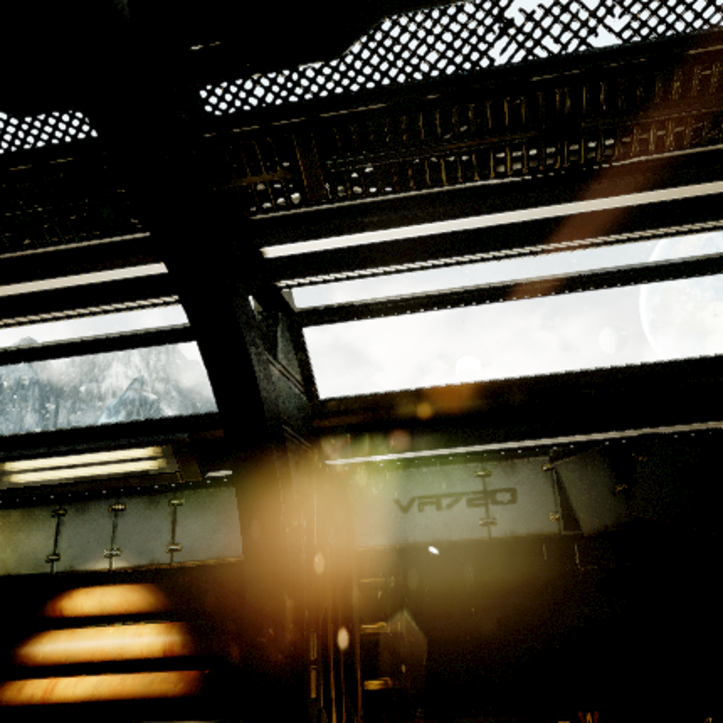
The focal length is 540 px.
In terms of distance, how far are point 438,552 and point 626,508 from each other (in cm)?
146

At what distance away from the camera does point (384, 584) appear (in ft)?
12.8

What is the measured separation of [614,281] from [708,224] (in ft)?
2.07

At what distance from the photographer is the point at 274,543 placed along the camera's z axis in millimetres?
3078

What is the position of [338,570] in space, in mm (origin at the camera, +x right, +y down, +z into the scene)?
(-160, 1539, 3810)

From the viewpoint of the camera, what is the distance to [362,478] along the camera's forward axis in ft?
14.0

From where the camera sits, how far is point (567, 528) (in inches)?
153

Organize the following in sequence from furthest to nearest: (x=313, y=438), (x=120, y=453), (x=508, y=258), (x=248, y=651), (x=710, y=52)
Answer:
(x=120, y=453) > (x=313, y=438) > (x=508, y=258) > (x=248, y=651) > (x=710, y=52)

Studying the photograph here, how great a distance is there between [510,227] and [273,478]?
1.95 metres

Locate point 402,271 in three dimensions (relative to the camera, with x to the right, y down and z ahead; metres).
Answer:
(0.27, -0.54, 3.40)

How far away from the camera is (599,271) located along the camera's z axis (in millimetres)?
3440

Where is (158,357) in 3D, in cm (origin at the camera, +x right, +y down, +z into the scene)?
(-1949, -3, 5510)

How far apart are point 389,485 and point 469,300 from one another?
61.8 inches

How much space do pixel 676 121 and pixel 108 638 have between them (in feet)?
16.9

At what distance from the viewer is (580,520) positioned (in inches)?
147

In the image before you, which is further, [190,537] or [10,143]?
[190,537]

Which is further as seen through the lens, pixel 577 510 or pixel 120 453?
pixel 120 453

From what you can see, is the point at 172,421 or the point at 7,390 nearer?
the point at 172,421

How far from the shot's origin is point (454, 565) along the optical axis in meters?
3.81

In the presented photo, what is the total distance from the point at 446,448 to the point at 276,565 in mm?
1652

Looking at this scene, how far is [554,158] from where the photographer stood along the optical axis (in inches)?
107

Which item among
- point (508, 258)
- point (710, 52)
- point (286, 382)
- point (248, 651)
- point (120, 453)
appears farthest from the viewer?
point (120, 453)

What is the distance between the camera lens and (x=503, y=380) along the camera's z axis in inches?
152
